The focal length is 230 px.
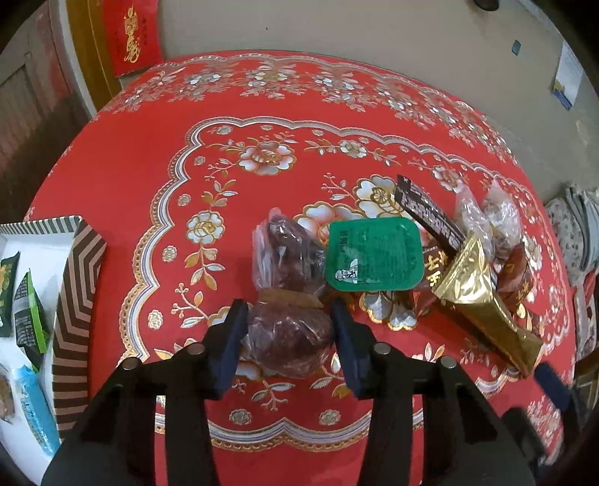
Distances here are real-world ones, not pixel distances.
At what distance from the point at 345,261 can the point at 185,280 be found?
96 mm

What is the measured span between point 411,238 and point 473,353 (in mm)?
119

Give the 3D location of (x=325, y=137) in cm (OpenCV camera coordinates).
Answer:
(3.8, -10.8, 21.1)

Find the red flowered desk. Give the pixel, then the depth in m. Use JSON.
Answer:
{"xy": [168, 157], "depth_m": 0.183}

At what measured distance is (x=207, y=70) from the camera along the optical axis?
0.291 m

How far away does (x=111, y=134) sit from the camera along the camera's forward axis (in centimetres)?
20.4

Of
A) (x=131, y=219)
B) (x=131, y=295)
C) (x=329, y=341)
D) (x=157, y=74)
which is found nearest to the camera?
(x=329, y=341)

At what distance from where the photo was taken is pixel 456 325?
0.133m

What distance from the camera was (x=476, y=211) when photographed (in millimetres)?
144

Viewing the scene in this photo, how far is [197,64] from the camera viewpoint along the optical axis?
0.311 m

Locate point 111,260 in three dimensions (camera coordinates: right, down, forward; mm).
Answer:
(-130, 11, 134)

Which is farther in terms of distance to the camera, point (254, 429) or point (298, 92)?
point (298, 92)

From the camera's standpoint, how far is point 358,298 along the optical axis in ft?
0.455

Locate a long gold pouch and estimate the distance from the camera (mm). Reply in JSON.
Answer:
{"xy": [482, 303], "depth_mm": 100}

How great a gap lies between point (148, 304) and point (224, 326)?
0.234 ft

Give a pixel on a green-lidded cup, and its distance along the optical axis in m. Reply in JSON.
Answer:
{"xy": [374, 254], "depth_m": 0.112}

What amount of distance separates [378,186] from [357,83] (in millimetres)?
245

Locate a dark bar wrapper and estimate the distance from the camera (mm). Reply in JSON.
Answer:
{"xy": [426, 217], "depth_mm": 117}

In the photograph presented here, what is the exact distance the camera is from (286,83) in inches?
10.59

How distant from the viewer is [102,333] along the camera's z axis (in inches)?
4.30

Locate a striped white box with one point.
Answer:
[76, 299]

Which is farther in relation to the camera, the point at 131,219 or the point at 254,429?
the point at 131,219
